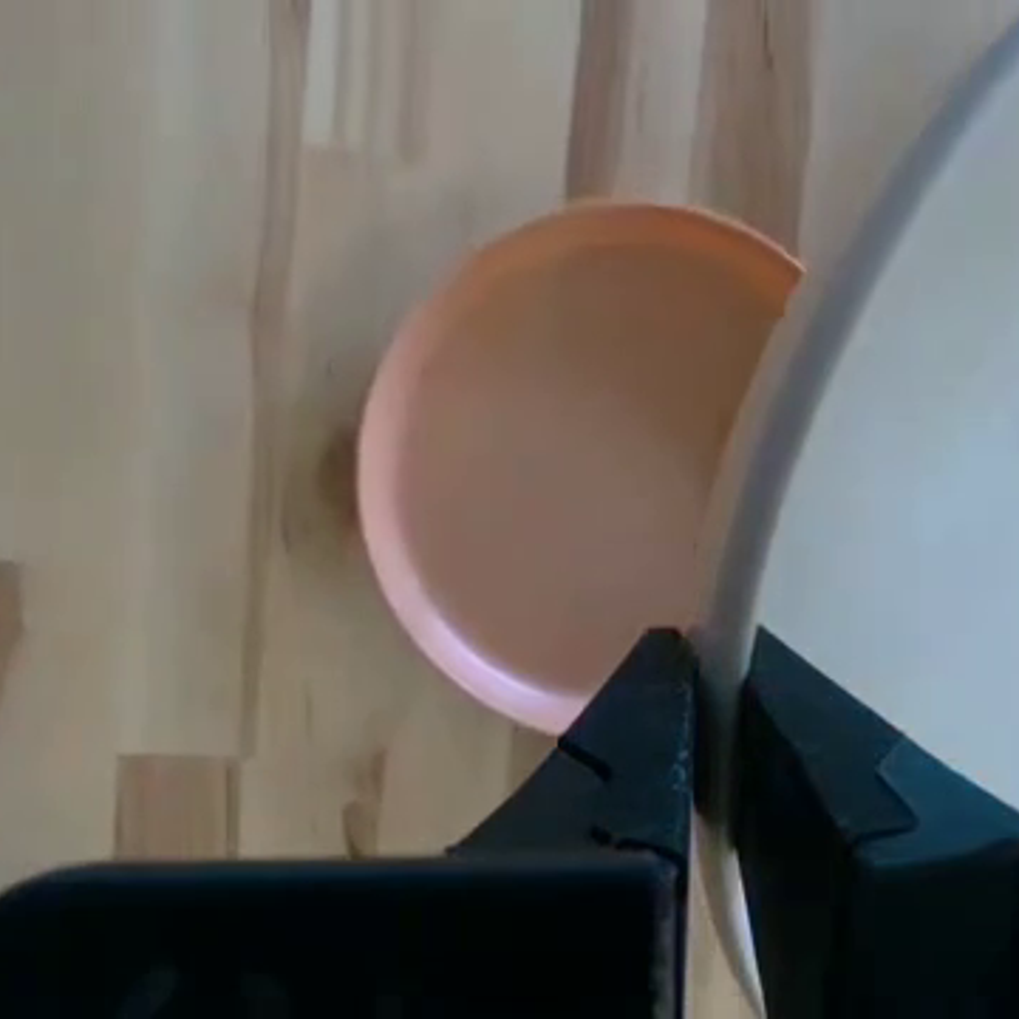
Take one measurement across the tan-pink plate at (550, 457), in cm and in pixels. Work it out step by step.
Real size ≈ 17.7 cm
Edges: (473, 693), (626, 201)
Size in the image = √((626 - 473)² + (693 - 201)²) = 515 px
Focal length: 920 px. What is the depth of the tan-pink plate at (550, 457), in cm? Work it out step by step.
Depth = focal length · real size / size in the image = 920 · 17.7 / 515 = 31.6 cm
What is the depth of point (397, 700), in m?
0.327
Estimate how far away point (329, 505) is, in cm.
31.5
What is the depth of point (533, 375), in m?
0.324
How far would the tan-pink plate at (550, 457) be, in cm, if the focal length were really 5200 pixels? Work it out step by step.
Depth = focal length · real size / size in the image = 5200 · 17.7 / 515 = 178.7 cm
